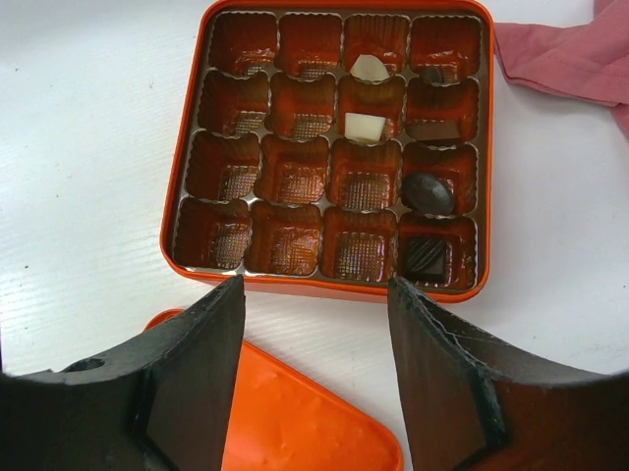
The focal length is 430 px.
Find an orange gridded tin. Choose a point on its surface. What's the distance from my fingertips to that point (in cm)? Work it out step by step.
Where the fingertips would meet: pixel (314, 284), depth ≈ 15.0 cm
Orange gridded tin: pixel (291, 213), depth ≈ 27.2 cm
Forward = object depth − fingertip depth = 27.2 − 15.0 = 12.2 cm
Right of the fingertips ≈ -1.6 cm
Down from the fingertips ≈ -3.2 cm
Distance = √(forward² + right² + down²) = √(12.2² + (-1.6)² + (-3.2)²) = 12.7 cm
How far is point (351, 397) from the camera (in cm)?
26.6
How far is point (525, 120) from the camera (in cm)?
29.5
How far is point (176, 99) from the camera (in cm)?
32.8
